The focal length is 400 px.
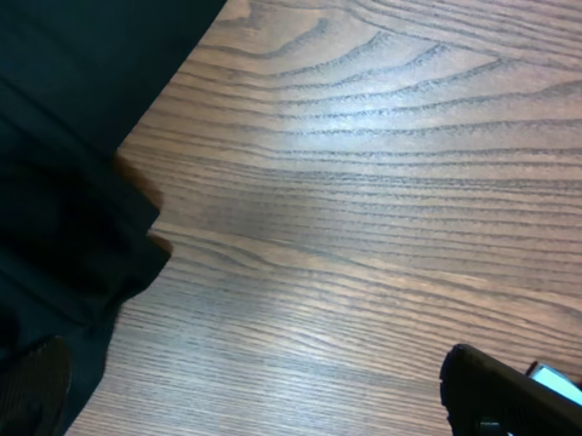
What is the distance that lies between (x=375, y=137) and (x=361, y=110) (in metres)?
0.016

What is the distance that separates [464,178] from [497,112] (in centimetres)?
3.8

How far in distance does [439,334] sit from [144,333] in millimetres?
180

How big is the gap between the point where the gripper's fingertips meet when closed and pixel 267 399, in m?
0.175

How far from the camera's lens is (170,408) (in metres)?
0.246

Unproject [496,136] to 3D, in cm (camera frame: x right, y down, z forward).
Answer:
(11.1, -4.4, 22.2)

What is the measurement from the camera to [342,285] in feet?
0.771

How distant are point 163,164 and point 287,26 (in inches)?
3.82

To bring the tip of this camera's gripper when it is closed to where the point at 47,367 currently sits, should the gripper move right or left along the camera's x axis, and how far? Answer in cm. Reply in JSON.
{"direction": "left", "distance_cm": 4.4}

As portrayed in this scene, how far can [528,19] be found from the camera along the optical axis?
0.209 m

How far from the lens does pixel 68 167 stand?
0.194 m

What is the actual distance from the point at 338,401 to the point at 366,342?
0.148 ft

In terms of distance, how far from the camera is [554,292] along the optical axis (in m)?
0.246

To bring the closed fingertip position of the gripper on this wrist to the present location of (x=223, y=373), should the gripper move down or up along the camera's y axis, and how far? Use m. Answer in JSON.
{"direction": "down", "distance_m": 0.064}

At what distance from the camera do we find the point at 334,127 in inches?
8.41

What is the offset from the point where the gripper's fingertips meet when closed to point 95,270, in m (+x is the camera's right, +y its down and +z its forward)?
(-0.087, -0.008, 0.090)

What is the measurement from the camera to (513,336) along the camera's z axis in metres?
0.252

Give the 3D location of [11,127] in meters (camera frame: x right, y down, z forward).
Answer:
(-0.136, -0.044, 0.180)

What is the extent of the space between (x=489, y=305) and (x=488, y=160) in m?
0.088

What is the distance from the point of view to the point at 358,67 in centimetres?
20.7

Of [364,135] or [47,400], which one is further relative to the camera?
[364,135]

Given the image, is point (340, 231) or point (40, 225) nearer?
point (40, 225)

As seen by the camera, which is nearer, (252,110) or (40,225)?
(40,225)

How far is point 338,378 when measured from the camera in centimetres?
25.0

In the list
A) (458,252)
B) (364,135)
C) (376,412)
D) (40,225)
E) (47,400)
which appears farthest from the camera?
(376,412)

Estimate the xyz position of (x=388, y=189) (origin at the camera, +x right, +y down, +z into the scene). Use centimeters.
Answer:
(5.4, -1.6, 22.4)

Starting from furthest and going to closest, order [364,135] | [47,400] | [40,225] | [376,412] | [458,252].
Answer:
1. [376,412]
2. [458,252]
3. [364,135]
4. [40,225]
5. [47,400]
